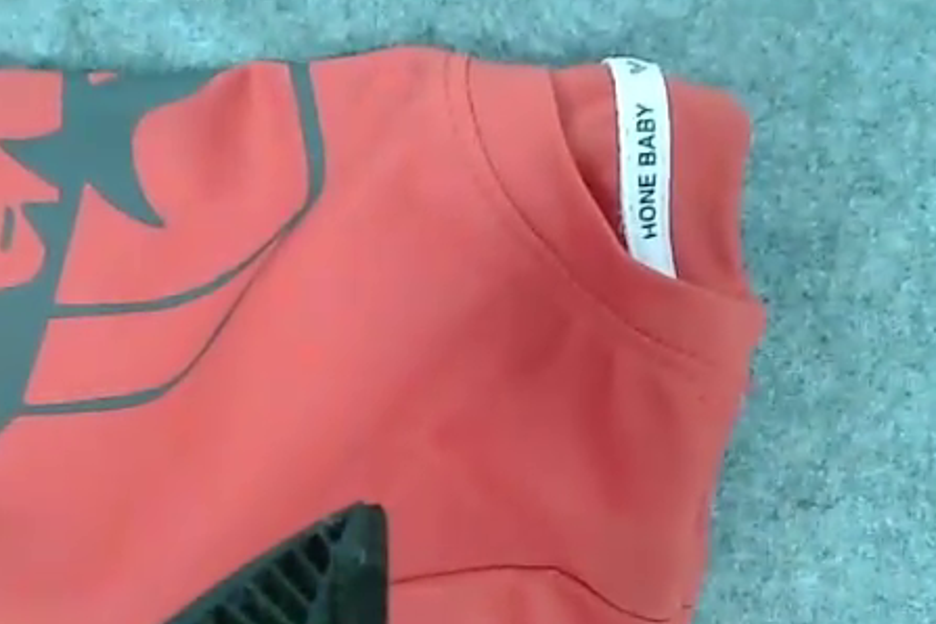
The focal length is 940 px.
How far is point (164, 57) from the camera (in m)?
0.204
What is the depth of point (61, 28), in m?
0.200
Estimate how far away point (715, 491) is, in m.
0.209
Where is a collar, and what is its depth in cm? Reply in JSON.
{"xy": [599, 277], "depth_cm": 18.9}
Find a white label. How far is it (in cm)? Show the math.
Position in the image: (643, 160)
Endpoints: (633, 59), (657, 271)
Apparent size = √((657 − 633)² + (271 − 59)²) = 213 px
Actual size ≈ 4.3 cm
Depth = focal length × actual size / apparent size = 940 × 4.3 / 213 = 19.0 cm
